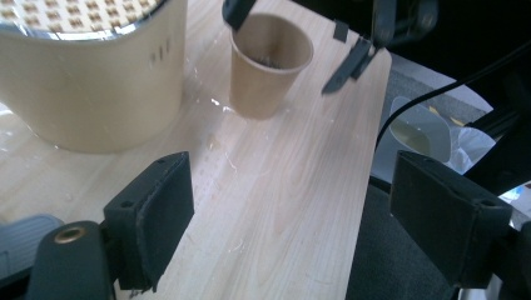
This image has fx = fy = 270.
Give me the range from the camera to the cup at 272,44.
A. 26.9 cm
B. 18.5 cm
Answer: A.
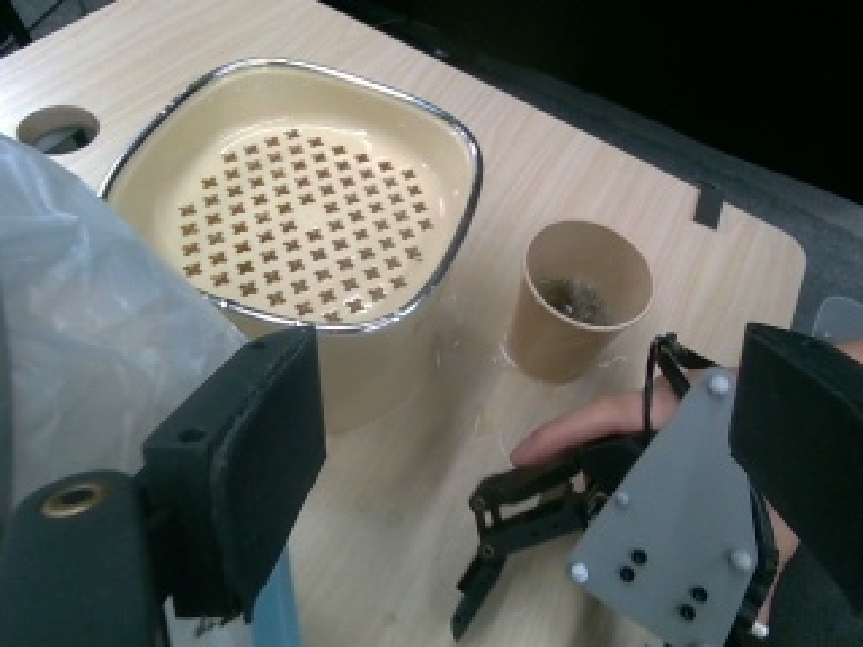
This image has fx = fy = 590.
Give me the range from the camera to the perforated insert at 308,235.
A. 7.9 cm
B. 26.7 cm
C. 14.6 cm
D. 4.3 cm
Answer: B.
